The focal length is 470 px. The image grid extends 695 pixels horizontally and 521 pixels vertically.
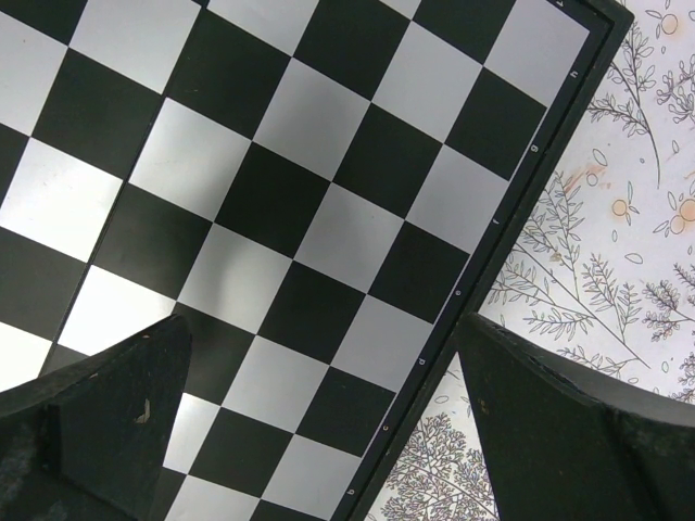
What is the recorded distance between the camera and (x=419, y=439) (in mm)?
246

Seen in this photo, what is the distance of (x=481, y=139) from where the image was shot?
203mm

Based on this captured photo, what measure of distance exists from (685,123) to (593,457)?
23.8 centimetres

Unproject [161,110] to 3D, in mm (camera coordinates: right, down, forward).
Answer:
(-71, -57, 175)

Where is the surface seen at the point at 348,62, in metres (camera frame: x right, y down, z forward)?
(0.000, -0.078, 0.186)

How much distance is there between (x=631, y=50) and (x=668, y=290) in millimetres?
127

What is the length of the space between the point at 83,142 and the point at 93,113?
0.012 m

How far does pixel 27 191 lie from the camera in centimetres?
17.0

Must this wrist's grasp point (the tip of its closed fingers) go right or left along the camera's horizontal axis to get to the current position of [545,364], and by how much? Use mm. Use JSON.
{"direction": "right", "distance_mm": 49}

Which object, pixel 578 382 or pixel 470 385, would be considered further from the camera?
pixel 470 385

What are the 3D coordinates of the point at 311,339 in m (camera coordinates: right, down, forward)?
(-0.016, 0.034, 0.203)

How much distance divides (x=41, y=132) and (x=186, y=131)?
0.171 ft

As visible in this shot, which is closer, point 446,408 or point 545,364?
point 545,364

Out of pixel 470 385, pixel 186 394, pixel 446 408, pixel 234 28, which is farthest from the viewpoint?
pixel 446 408

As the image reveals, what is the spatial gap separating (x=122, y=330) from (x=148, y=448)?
0.087m

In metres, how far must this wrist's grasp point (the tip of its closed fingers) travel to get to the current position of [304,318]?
0.053

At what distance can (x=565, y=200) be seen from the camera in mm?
239

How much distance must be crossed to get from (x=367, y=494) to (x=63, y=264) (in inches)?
6.63

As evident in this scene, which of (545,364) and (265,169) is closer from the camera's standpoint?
(545,364)

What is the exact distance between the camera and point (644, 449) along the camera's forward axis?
0.063 m

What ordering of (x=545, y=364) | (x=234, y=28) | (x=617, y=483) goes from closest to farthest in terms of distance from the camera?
1. (x=617, y=483)
2. (x=545, y=364)
3. (x=234, y=28)

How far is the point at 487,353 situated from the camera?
0.407 ft

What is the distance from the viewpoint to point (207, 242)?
0.612 feet

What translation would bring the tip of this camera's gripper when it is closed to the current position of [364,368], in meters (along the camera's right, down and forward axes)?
(0.015, 0.028, 0.062)

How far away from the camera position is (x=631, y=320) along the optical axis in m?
0.260

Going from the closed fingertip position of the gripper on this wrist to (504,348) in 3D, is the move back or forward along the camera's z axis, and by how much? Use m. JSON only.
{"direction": "back", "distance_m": 0.036}

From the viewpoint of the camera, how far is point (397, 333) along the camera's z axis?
0.211 metres
